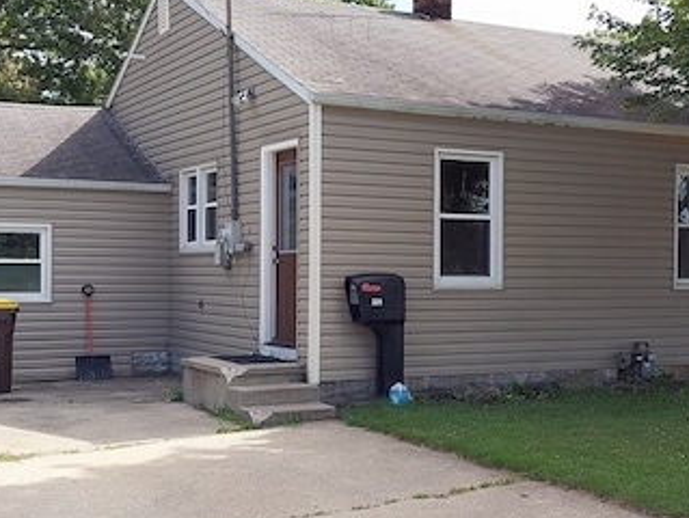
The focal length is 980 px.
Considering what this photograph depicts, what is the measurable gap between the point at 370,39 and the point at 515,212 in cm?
307

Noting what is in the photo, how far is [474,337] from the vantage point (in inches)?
424

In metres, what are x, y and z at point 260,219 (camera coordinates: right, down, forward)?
(-0.96, -0.46, 11.26)

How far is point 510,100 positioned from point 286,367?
396 centimetres

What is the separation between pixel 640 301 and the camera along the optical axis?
469 inches

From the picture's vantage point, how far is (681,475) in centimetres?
666

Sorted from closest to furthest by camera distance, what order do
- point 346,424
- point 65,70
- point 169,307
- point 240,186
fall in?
point 346,424 → point 240,186 → point 169,307 → point 65,70

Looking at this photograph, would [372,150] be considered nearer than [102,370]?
Yes

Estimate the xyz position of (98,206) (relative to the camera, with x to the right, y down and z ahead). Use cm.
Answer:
(-335, -72, 1352)

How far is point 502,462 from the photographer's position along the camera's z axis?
7244 mm

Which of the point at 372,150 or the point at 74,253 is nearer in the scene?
the point at 372,150

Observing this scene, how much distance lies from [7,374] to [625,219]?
25.2 ft

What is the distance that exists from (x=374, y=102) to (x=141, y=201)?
5.10 metres

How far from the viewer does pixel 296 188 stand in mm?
10733

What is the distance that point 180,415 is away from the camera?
9.84 meters

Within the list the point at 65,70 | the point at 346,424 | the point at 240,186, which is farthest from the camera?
the point at 65,70

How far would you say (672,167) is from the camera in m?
12.1

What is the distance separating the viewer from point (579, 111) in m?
11.4

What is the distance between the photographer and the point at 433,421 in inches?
349

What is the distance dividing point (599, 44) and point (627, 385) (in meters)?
4.12

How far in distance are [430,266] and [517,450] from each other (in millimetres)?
3292

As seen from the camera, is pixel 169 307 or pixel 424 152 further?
pixel 169 307

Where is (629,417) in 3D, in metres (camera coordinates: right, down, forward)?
(2.69, 1.50, 9.21)
